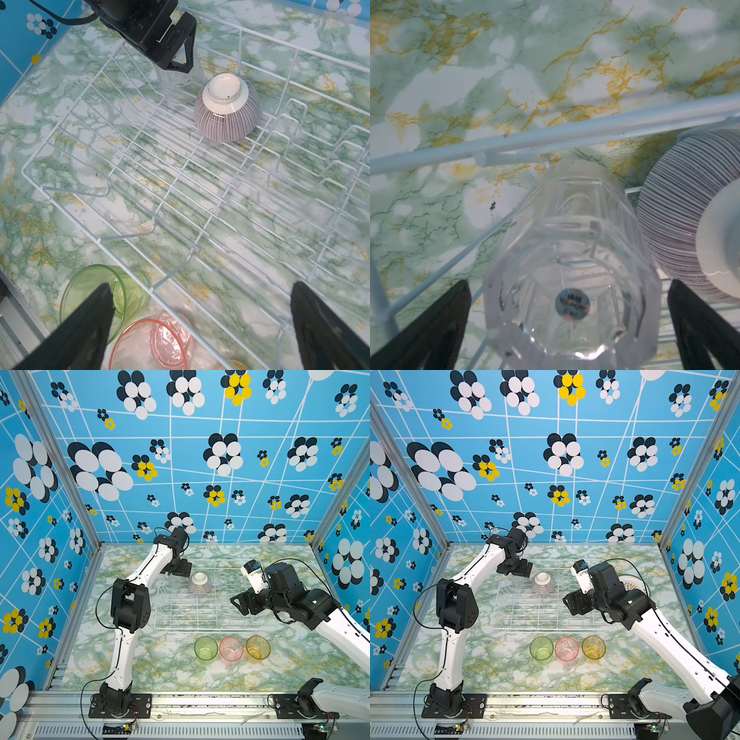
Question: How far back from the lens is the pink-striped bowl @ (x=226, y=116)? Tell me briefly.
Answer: 31.9 centimeters from the camera.

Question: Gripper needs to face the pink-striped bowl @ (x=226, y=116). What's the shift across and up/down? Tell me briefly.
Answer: Move 4.1 centimeters to the right and 1.0 centimeters up to align with the pink-striped bowl @ (x=226, y=116).

